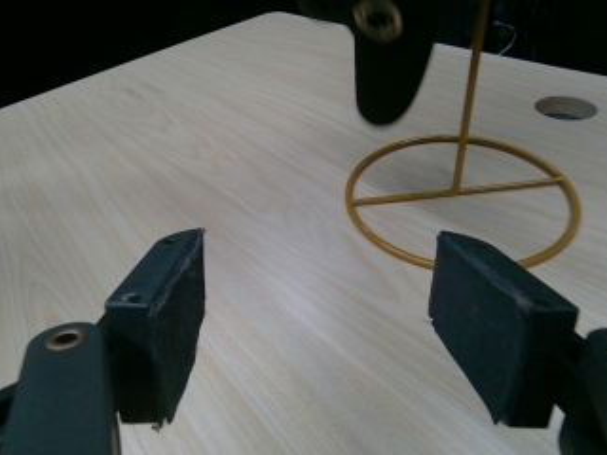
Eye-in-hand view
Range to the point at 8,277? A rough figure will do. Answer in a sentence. The camera is separated from the point at 8,277 by 28 centimeters.
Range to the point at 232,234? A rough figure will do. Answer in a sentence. The camera is separated from the point at 232,234 by 30 centimeters.
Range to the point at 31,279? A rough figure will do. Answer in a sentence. The camera is separated from the point at 31,279 by 28 centimeters.
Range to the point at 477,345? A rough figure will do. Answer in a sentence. The camera is separated from the point at 477,345 by 8 centimeters.
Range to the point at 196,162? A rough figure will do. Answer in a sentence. The camera is separated from the point at 196,162 by 38 centimeters.
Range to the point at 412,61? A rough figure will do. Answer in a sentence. The camera is separated from the point at 412,61 by 20 centimeters.
